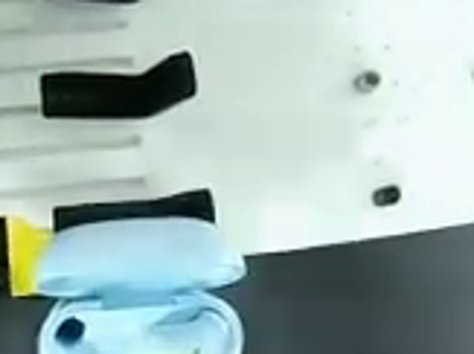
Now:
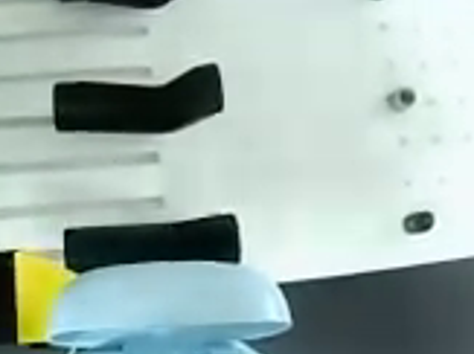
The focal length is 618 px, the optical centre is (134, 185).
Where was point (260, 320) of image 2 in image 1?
[221, 269]
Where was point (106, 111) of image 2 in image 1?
[89, 99]
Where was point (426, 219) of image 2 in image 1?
[393, 192]
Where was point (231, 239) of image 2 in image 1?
[205, 210]
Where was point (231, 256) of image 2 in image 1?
[200, 218]
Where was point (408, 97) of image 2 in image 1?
[374, 79]
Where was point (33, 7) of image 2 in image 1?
[20, 5]
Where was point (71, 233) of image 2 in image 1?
[60, 211]
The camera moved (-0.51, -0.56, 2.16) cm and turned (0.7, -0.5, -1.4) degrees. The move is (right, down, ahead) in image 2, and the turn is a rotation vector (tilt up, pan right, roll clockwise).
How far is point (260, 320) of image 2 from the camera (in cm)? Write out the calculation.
Match in image 1: (221, 269)
Lens distortion: too large to triangulate
Depth: about 11.3 cm
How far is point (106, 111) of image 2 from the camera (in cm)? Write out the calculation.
Match in image 1: (89, 99)
Lens distortion: small
Corrected for the turn = (89, 99) rotated by (-0.7, 0.5, 1.4) degrees = (97, 106)
Parallax in x = 97 - 106 = -9 px, too small to triangulate
Depth: about 25.0 cm
